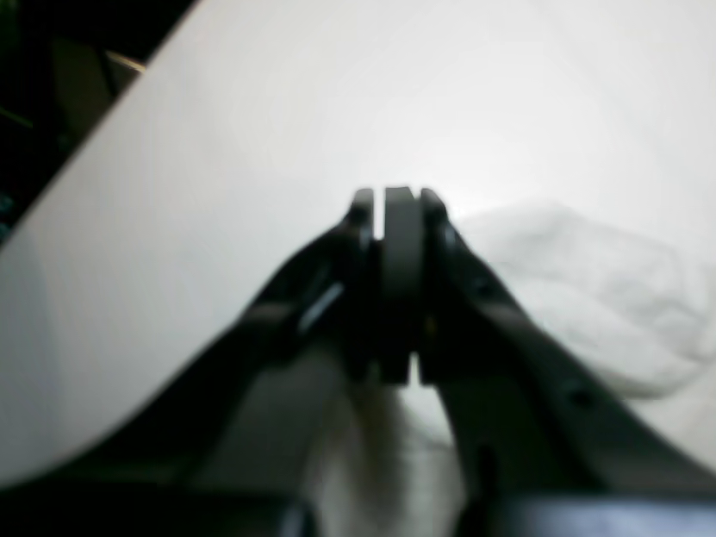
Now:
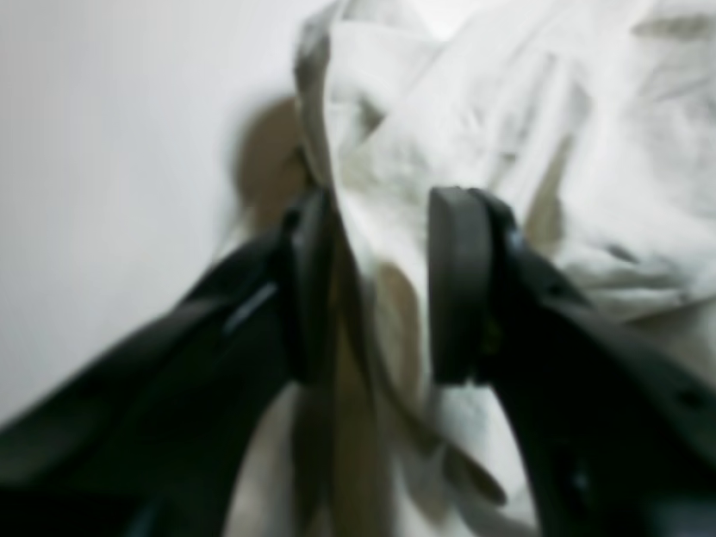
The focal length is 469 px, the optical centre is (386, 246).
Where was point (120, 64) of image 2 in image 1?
hidden
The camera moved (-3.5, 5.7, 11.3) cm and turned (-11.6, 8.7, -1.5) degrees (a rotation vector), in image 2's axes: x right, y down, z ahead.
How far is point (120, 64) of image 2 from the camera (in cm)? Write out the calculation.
Same point in image 1: hidden, so can't triangulate
Depth by eye ≈ 14.9 cm
